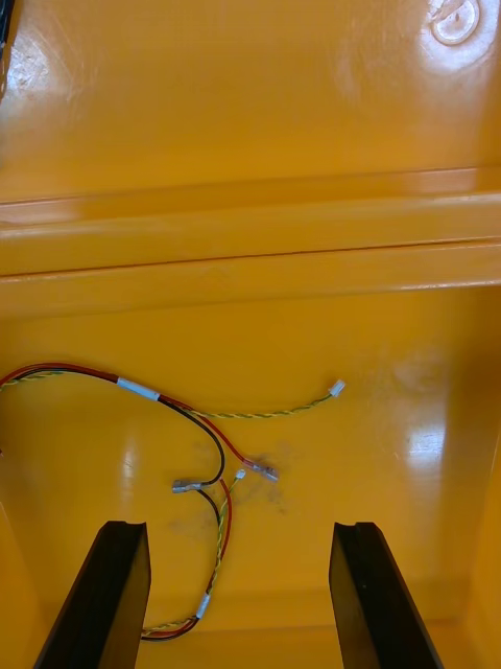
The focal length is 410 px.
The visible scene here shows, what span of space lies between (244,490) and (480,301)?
16.7 centimetres

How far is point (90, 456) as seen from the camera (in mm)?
236

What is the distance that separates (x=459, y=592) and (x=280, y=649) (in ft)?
0.437

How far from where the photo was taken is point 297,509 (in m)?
0.254

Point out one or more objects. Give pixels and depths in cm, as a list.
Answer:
- yellow bin [252, 125]: 17.4 cm

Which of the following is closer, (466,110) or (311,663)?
(466,110)

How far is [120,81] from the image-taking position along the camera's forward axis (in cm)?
16.7

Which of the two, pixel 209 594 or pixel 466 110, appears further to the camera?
pixel 209 594

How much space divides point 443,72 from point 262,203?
0.107m

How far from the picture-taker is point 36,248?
13.0 cm

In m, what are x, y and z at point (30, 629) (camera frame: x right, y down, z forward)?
(-0.143, 0.200, 0.276)

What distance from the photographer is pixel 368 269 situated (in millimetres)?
133

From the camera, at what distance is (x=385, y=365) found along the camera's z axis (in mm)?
218

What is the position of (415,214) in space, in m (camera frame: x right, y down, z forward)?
(0.054, -0.037, 0.127)

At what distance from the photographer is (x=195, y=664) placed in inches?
11.21

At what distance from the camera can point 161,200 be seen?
163 mm

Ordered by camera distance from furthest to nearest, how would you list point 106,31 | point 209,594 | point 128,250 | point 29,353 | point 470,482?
point 209,594 → point 470,482 → point 29,353 → point 106,31 → point 128,250

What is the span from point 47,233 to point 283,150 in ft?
0.344
